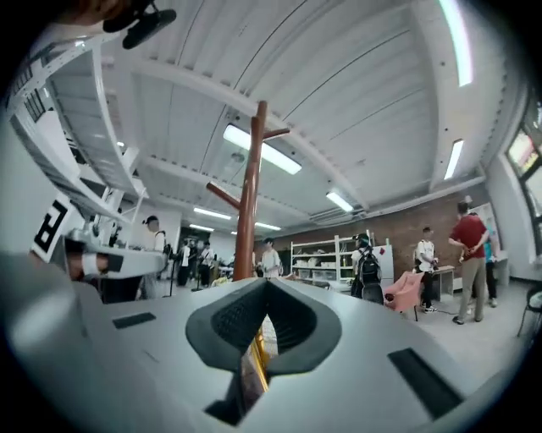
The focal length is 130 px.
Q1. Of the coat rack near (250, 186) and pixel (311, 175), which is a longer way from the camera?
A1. pixel (311, 175)

